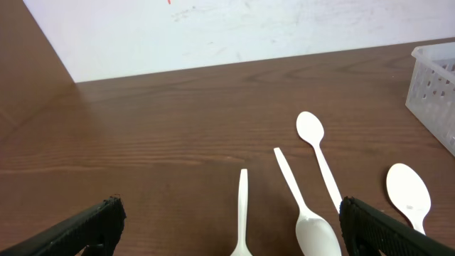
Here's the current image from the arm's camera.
If you covered the left half of this photo with your hand, would most of the container at [430, 100] still be visible?
1: yes 2: no
Answer:
1
If the hand sits mid-frame, which side of it, right or left, has more room to spare because of the white handle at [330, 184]?
1: left 2: right
Answer:
1
Is a right pan the correct fix for the white handle being off-centre?
1: yes 2: no
Answer:
1
